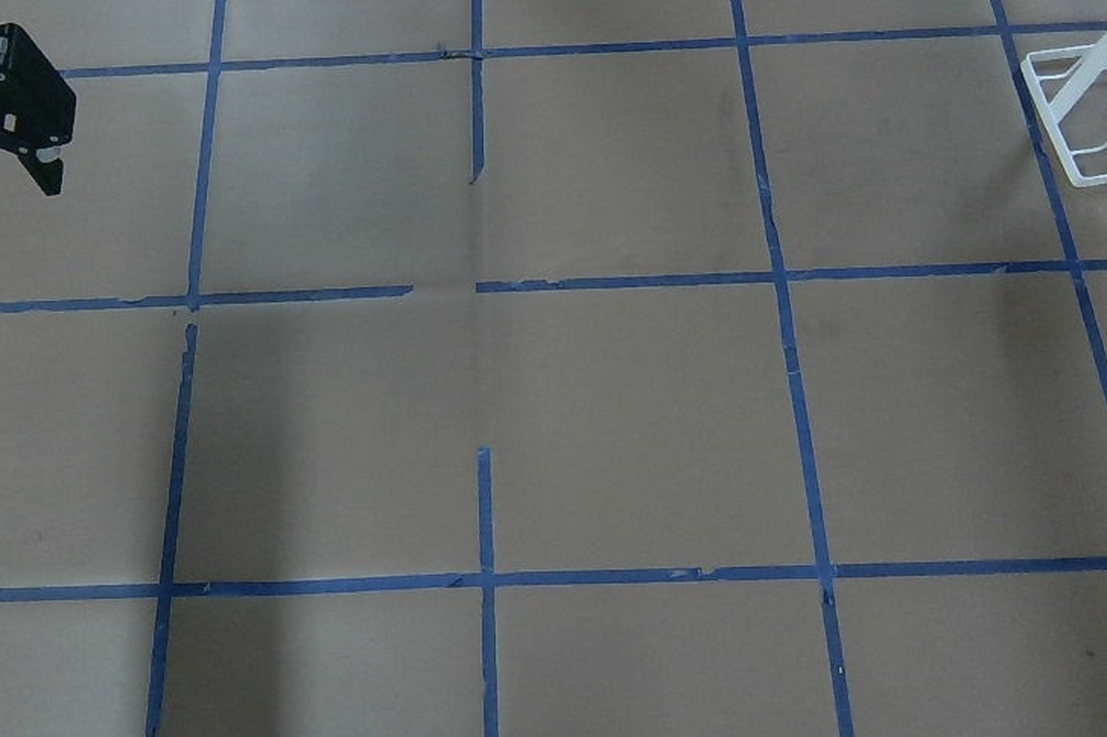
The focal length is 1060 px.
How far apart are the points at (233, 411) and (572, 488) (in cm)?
27.7
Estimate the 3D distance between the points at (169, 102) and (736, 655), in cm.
67.7
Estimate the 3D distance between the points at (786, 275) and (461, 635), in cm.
39.1
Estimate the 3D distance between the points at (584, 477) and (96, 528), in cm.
37.8
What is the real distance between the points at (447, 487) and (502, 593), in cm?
9.0
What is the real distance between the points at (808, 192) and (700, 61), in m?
0.16
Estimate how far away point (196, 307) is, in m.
0.90
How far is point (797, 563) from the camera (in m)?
0.78
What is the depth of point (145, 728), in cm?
75.4
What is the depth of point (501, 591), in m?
0.78
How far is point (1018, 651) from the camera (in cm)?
74.6
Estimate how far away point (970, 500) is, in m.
0.79
